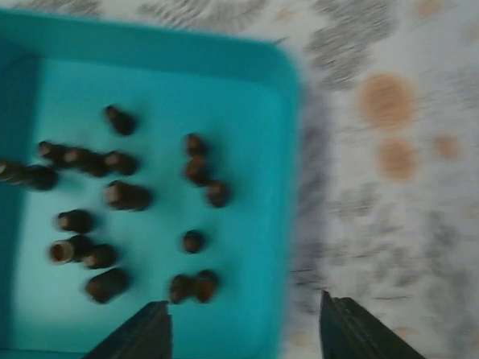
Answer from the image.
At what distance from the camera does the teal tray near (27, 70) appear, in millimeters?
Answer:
Roughly 220 millimeters.
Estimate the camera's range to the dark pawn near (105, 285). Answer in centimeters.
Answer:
Roughly 18.8 centimeters from the viewpoint.
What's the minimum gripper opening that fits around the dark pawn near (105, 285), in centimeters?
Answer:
roughly 1.5 centimeters
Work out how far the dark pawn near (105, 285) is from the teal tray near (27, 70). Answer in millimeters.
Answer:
It comes to 148 millimeters.
